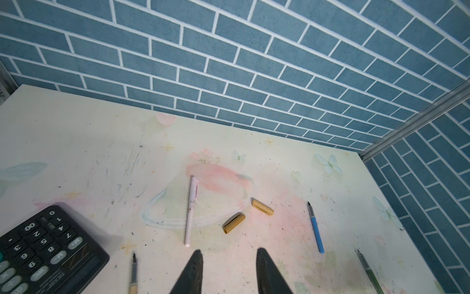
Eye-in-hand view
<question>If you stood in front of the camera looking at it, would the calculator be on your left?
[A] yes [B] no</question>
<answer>[B]</answer>
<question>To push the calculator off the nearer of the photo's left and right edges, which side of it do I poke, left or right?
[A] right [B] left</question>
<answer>[A]</answer>
